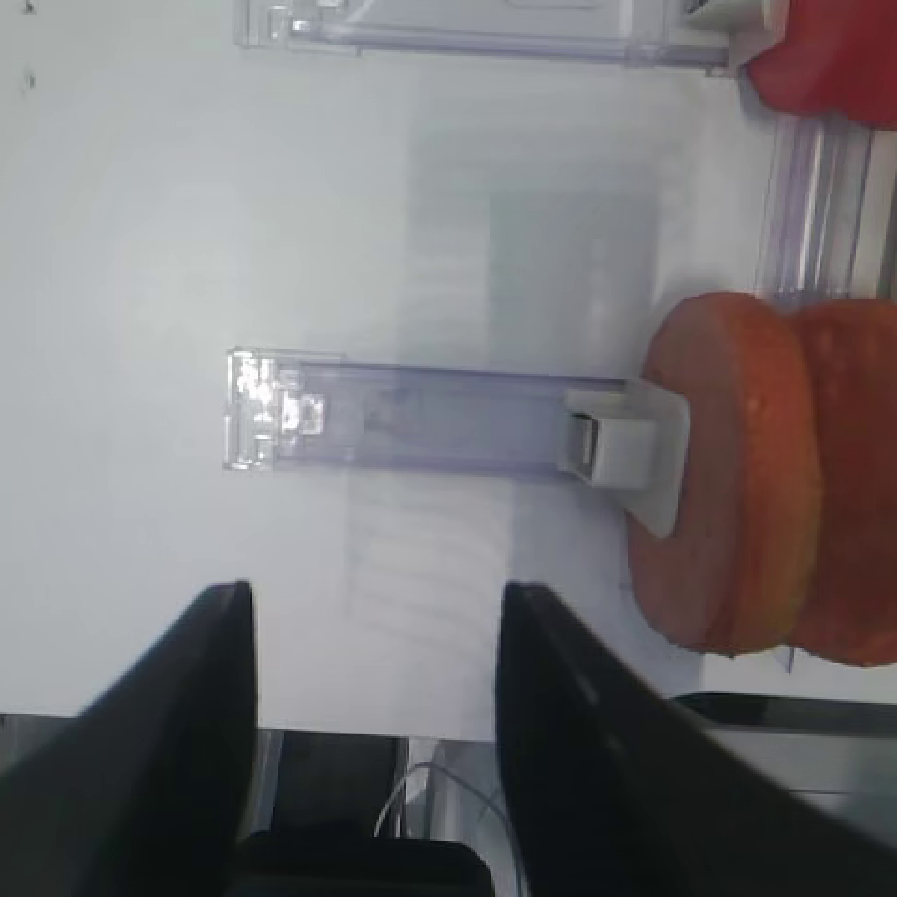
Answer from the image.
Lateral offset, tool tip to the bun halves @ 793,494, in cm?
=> Right 8.9 cm.
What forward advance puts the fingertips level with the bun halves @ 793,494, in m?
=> 0.072 m.
